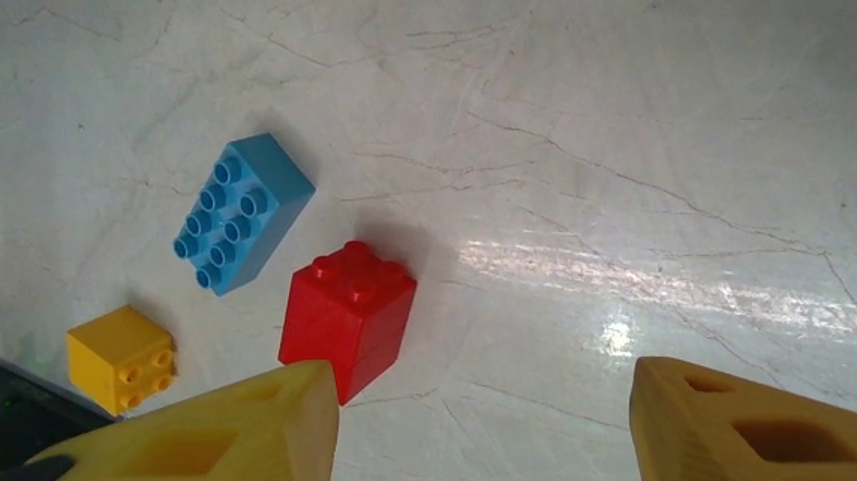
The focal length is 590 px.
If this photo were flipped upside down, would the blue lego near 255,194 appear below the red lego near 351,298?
yes
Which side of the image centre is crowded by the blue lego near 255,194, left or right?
left
